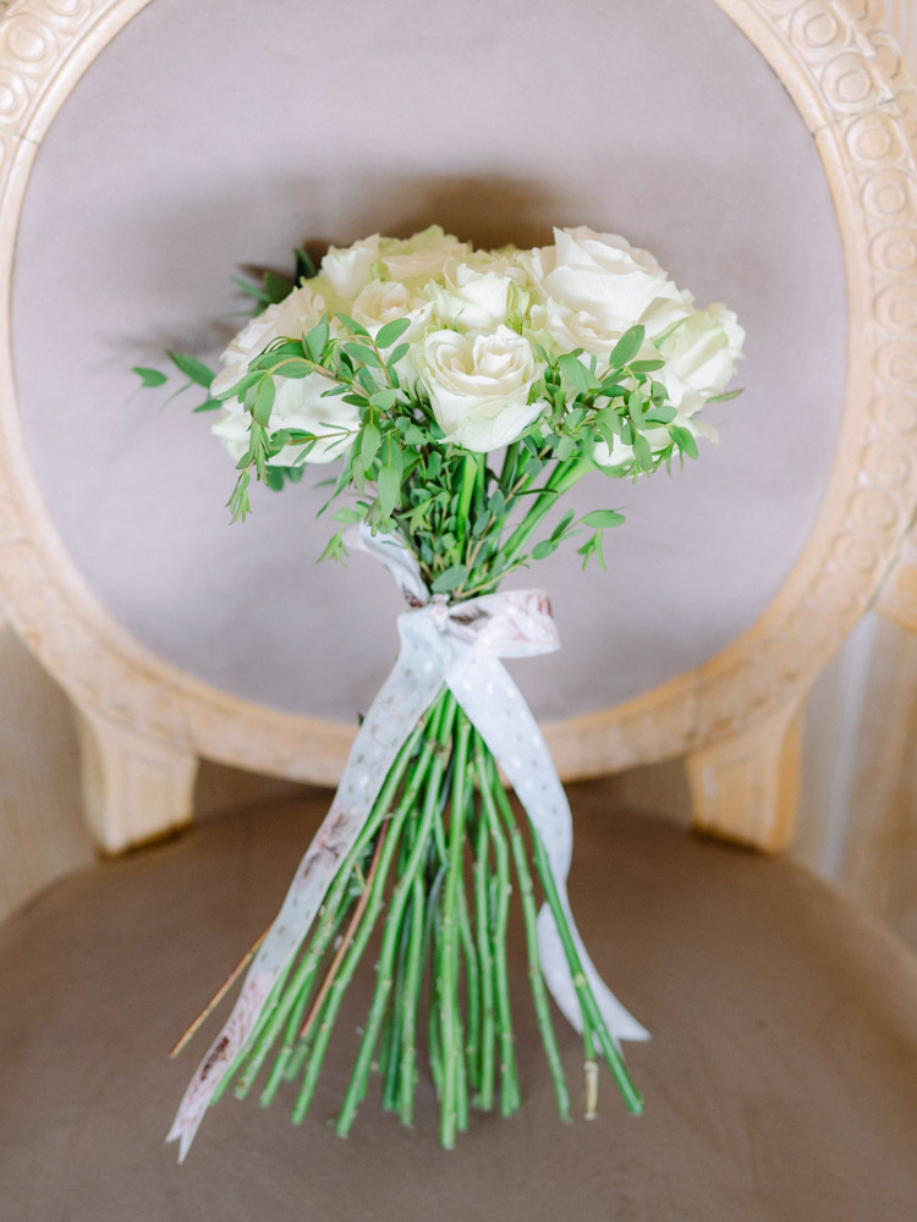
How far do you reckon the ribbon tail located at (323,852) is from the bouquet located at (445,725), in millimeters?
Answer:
77 millimeters
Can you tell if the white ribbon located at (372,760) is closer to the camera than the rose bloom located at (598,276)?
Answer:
no
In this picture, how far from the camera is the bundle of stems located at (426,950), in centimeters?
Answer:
60.8 centimeters
